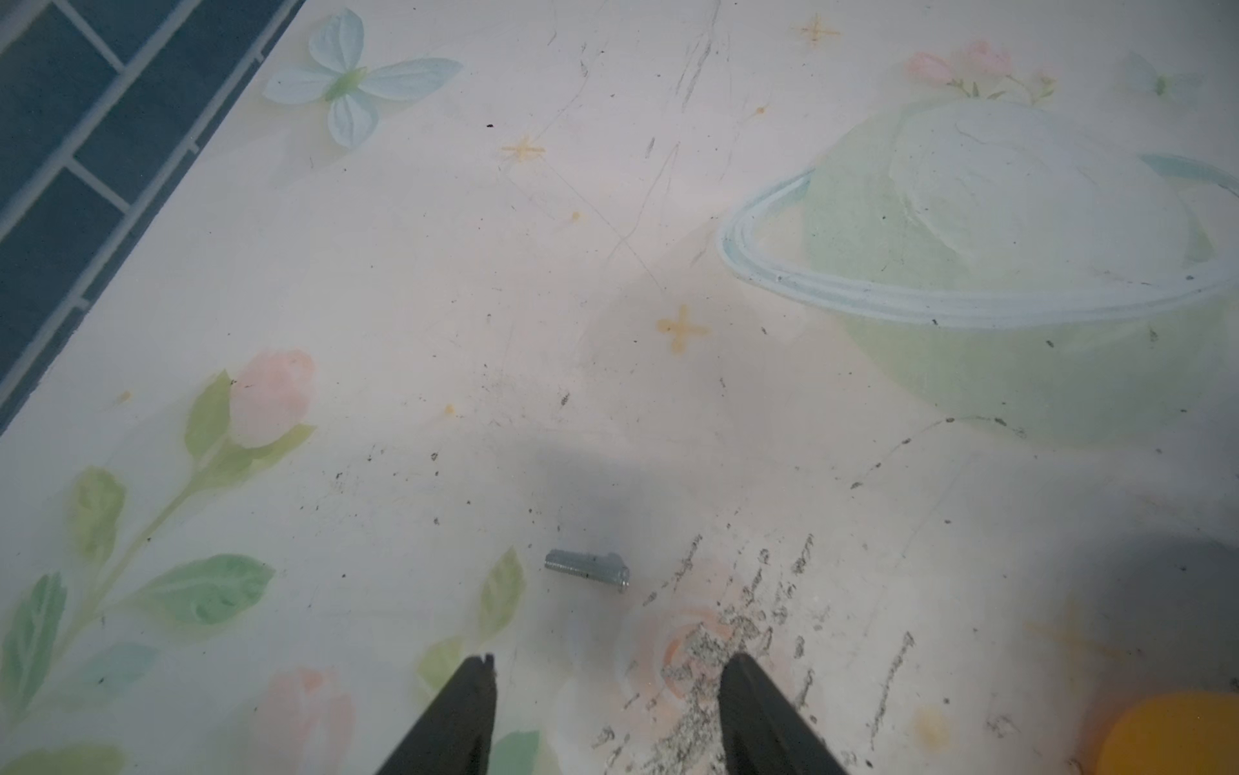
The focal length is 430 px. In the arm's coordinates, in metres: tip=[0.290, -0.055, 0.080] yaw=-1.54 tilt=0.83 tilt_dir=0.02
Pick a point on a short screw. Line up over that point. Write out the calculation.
Short screw: at (587, 569)
Spot straight below the gripper: (603, 630)
Offset right in the picture ≈ -0.006 m
Offset up in the picture ≈ 0.020 m
Picture right, in the arm's axes = (cos(yaw), sin(yaw)) = (cos(-1.54), sin(-1.54)) = (0.031, -1.000)
Picture up, in the arm's axes = (-sin(yaw), cos(yaw)) = (1.000, 0.031)
Move = offset right × picture right + offset up × picture up = -0.006 × (0.031, -1.000) + 0.020 × (1.000, 0.031) = (0.020, 0.007) m
New position = tip + move = (0.290, -0.055) + (0.020, 0.007) = (0.310, -0.048) m
Length of the move = √(0.020² + 0.007²) = 0.021 m
Lined up before the move (within 0.02 m)? 0.021 ≥ 0.02, so no
